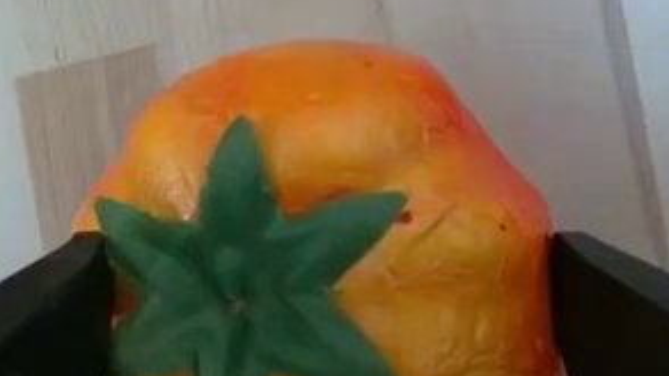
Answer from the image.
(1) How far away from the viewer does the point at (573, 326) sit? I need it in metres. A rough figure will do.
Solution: approx. 0.10 metres
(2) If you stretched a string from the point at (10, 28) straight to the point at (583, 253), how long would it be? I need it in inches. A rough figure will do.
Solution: approx. 5 inches
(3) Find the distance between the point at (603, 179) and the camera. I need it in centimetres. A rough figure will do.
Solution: approx. 15 centimetres
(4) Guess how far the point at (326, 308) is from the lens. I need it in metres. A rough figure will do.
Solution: approx. 0.09 metres
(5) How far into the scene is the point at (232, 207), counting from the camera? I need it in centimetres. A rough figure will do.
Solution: approx. 10 centimetres
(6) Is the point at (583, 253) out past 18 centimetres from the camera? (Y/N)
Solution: N
